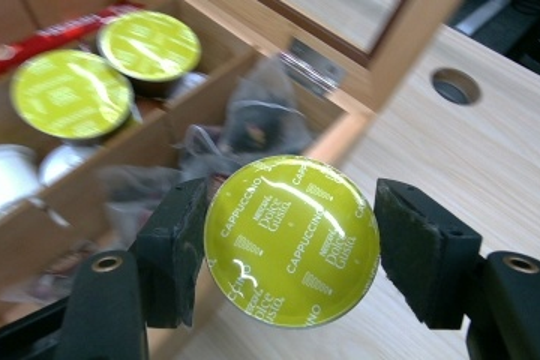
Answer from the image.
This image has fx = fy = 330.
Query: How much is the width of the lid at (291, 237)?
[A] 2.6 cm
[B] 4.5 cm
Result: B
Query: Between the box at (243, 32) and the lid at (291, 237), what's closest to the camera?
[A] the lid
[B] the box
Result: A
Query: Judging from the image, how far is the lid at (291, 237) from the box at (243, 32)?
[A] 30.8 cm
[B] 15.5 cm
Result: B
